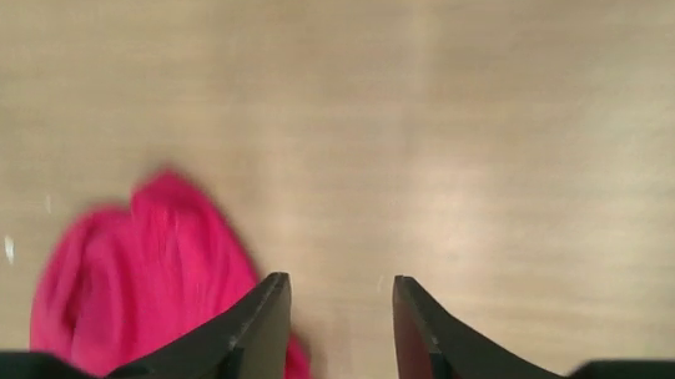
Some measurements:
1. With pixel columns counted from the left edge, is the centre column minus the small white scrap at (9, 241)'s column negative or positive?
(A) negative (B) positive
B
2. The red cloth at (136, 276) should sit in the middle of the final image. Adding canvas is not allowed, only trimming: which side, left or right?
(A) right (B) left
A
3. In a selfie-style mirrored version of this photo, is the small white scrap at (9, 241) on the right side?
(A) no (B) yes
B
